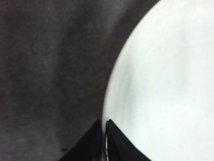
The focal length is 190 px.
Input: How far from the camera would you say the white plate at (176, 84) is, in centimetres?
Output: approx. 14.9 centimetres
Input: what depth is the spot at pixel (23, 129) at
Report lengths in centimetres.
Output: approx. 12.9 centimetres
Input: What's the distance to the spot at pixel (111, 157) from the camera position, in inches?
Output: approx. 3.7 inches
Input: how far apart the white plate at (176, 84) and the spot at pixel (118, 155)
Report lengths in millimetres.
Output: approx. 90 millimetres
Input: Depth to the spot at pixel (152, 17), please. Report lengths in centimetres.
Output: approx. 13.2 centimetres
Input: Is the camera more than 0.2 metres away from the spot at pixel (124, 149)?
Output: no
